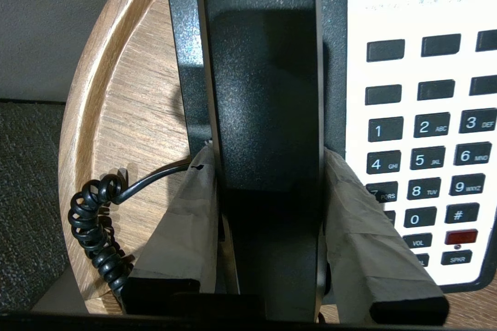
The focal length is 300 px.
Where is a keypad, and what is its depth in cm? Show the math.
Position in the image: (430, 125)
Edge pixels: (414, 126), (448, 123)
Size in the image = sqrt((448 - 414)^2 + (126 - 123)^2) = 34 px
Physical size: about 1.6 cm
Depth = focal length * physical size / size in the image = 300 * 1.6 / 34 = 14.1 cm
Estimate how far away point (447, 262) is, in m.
0.165
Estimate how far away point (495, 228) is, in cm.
16.0
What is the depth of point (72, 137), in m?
0.177
